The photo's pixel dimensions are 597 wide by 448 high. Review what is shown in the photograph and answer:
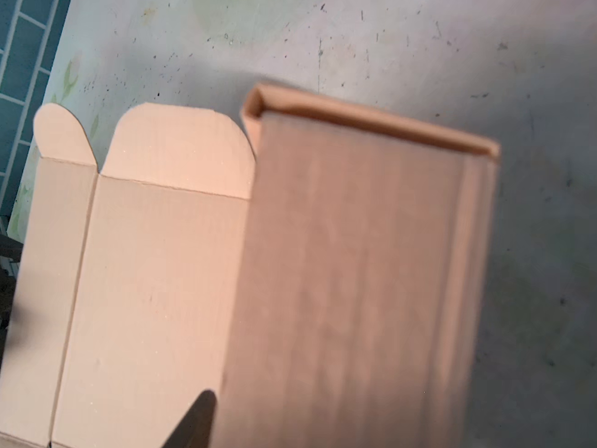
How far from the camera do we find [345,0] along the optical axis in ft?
0.565

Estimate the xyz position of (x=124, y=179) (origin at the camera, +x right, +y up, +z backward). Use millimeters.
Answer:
(-96, 23, -168)

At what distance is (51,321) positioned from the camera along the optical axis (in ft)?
0.550

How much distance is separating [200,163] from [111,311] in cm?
8.8

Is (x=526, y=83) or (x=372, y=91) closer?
(x=526, y=83)

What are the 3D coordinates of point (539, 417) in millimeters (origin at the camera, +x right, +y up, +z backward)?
(80, -60, -104)

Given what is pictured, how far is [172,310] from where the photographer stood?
0.515 ft

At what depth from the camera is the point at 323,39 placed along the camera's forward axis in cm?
17.8

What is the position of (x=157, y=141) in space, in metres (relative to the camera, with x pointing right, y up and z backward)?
(-0.075, 0.040, -0.161)

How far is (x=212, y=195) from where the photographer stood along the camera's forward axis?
0.159 metres

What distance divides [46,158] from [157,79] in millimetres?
141

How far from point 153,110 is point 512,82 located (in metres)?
0.163

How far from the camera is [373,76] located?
156mm

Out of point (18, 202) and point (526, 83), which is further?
point (18, 202)

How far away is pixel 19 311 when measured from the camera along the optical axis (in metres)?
0.171

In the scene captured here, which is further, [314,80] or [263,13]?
[263,13]

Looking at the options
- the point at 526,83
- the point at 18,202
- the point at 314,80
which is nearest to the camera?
the point at 526,83

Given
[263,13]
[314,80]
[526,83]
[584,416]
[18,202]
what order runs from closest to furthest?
[584,416] → [526,83] → [314,80] → [263,13] → [18,202]

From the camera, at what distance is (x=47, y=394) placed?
165 millimetres

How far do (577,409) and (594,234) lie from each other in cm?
5.3

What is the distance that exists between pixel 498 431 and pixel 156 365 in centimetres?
15.1

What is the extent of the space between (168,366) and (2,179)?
2.071 ft

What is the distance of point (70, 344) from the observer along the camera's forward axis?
0.165 meters
